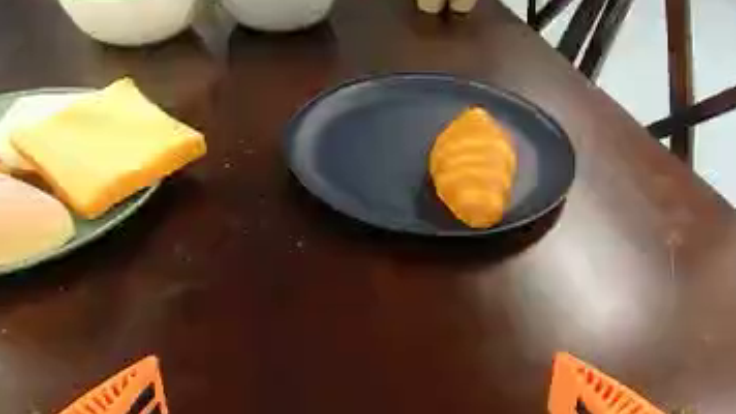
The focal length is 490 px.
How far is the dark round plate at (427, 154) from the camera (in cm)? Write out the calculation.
True size: about 25.3 cm
Edges: (286, 154), (573, 154)
Size in the image = 573 - 286 = 287 px
Depth = focal length * true size / size in the image = 490 * 25.3 / 287 = 43.2 cm
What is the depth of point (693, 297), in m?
0.344
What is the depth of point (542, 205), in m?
0.389
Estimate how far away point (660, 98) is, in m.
2.070
